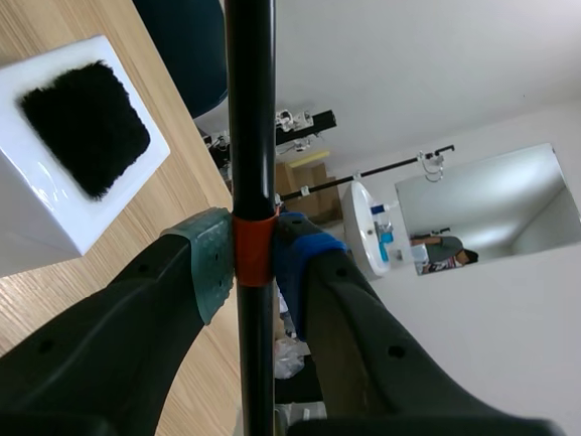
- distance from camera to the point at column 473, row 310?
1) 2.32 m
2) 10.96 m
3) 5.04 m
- 1
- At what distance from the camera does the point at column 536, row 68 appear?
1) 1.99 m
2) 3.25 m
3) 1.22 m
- 1
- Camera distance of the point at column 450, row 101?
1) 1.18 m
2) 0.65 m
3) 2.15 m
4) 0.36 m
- 3
